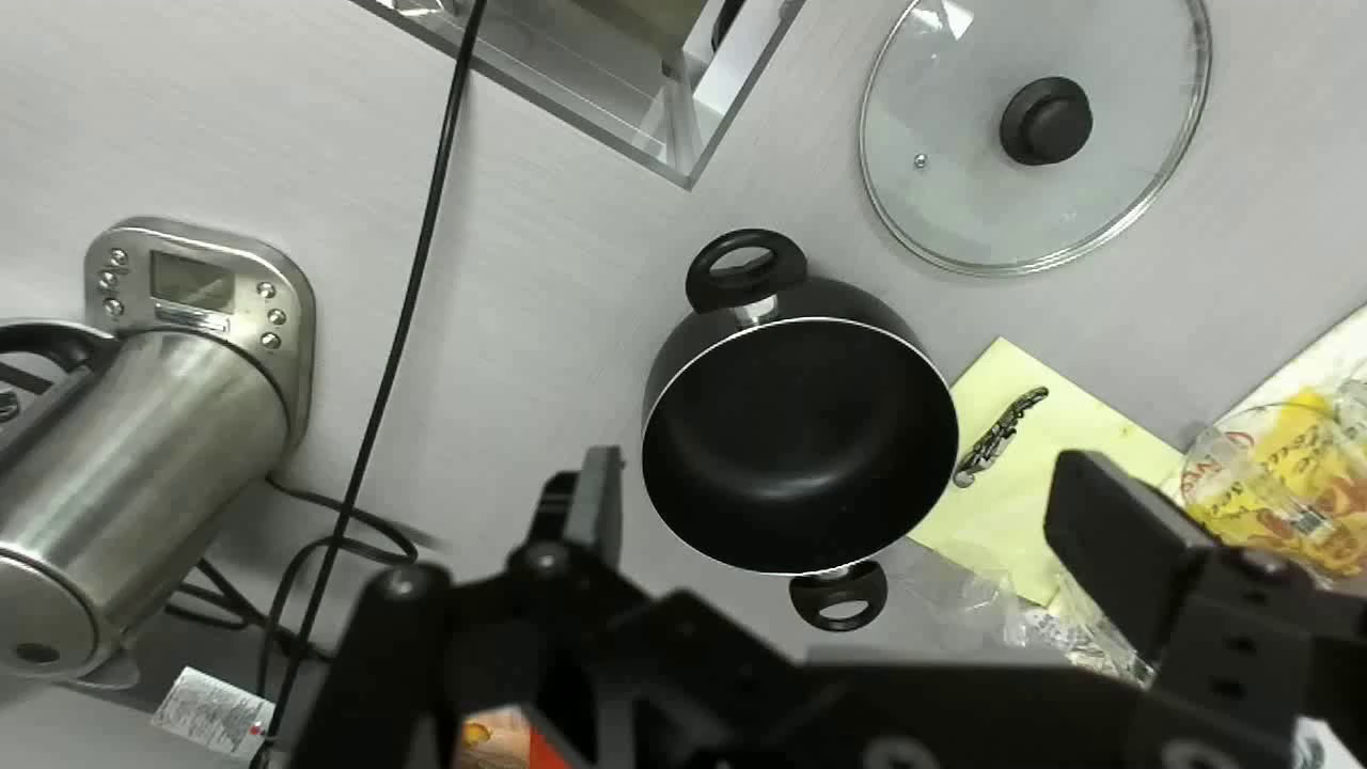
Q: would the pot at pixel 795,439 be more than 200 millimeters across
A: yes
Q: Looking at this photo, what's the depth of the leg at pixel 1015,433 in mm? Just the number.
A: not in view
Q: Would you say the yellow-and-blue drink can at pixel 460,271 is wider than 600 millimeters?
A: can't see any yellow-and-blue drink can
